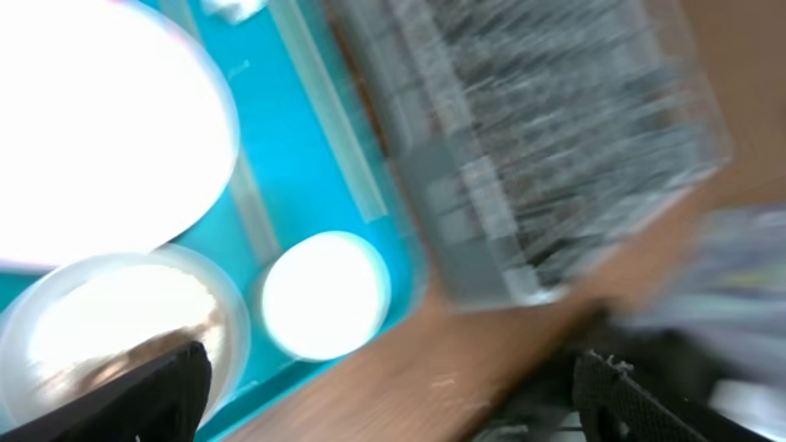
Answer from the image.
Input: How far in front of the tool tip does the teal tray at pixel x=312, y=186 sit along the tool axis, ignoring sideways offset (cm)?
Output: ~25.8 cm
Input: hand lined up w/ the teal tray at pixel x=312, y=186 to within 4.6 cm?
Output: No
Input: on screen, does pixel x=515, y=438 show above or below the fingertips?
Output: Below
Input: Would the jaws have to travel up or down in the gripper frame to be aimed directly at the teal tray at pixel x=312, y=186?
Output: Down
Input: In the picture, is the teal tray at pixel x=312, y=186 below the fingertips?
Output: No
